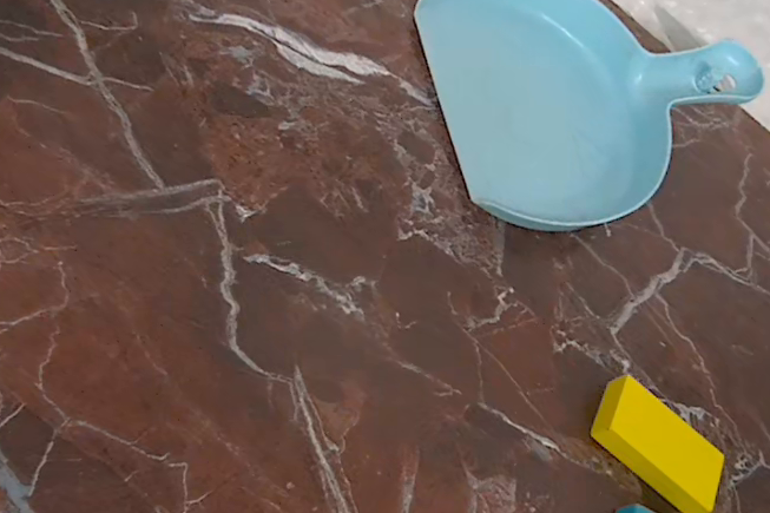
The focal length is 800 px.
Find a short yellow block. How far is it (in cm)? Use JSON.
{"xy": [642, 431], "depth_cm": 35.7}
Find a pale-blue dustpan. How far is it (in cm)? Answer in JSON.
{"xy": [555, 91], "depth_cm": 44.1}
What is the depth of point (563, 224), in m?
0.392
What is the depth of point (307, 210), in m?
0.345
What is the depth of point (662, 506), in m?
0.364
